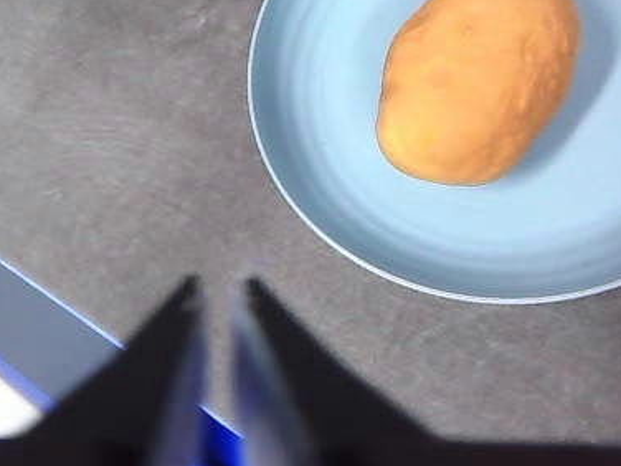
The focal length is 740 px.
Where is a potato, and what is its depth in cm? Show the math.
Location: (481, 61)
Edges: (410, 19), (546, 123)
Size in pixels = √((546 − 410)² + (123 − 19)²) = 171 px
True size ≈ 6.1 cm
Depth = focal length × true size ÷ size in pixels = 740 × 6.1 ÷ 171 = 26.4 cm
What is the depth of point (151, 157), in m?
0.360
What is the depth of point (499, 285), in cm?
27.2
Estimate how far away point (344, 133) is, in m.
0.322
